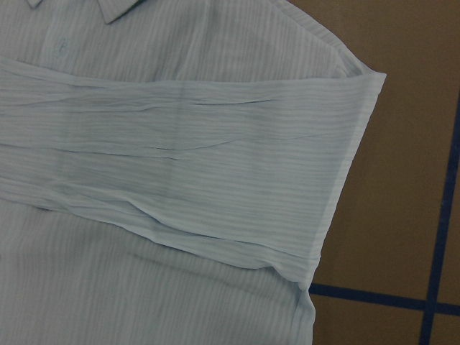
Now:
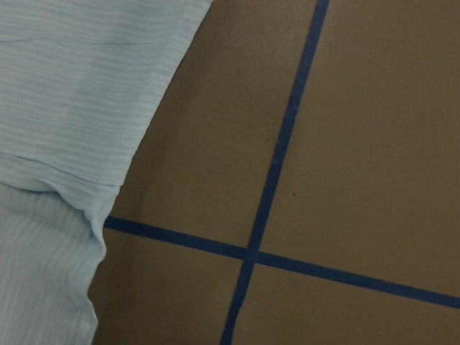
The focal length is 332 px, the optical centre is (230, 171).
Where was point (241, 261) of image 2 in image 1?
[422, 312]
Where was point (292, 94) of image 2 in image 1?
[450, 160]
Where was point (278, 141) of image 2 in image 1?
[443, 203]
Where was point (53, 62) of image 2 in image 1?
[253, 158]
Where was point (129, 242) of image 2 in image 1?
[326, 304]
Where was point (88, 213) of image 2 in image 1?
[302, 284]
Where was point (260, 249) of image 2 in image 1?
[438, 301]
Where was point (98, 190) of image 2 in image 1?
[309, 264]
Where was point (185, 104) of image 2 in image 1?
[361, 180]
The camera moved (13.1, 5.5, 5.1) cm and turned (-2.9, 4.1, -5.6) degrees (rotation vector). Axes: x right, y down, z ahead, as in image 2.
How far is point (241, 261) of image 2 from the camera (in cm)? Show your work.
Same point in image 1: (422, 312)
Lens distortion: small
Corrected for the turn = (422, 312) rotated by (2.9, -4.1, 5.6) degrees = (375, 304)
Disparity in x = 375 − 241 = 134 px
Pixels from centre = 375 − 230 = 145 px
Depth = (focal length × move right − pixels from centre × move ahead) / disparity = (332 × 13.1 − 145 × 5.1) / 134 = (4349.2 − 739.5) / 134 = 3609.7 / 134 = 26.9 cm
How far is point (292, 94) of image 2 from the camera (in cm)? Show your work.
Same point in image 1: (450, 160)
Lens distortion: small
Corrected for the turn = (450, 160) rotated by (2.9, -4.1, 5.6) degrees = (418, 164)
Disparity in x = 418 − 292 = 126 px
Pixels from centre = 418 − 230 = 188 px
Depth = (focal length × move right − pixels from centre × move ahead) / disparity = (332 × 13.1 − 188 × 5.1) / 126 = (4349.2 − 958.8) / 126 = 3390.4 / 126 = 26.9 cm
